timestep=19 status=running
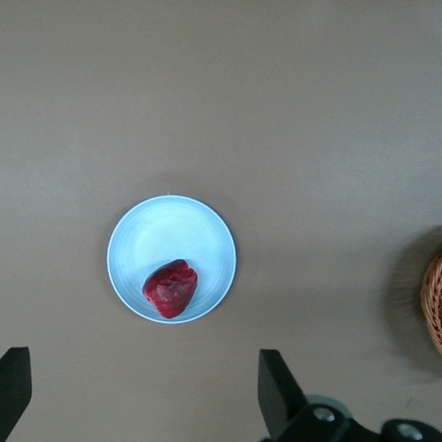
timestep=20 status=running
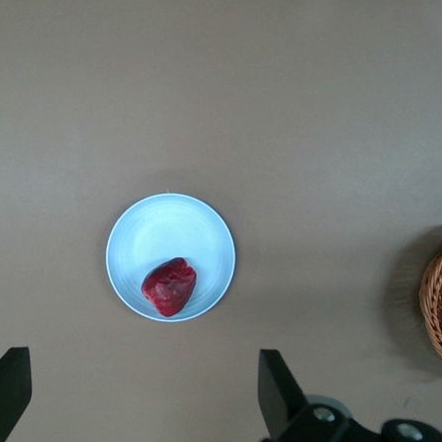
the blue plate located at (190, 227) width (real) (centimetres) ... 19.9
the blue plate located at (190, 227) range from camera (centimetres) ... 61.4
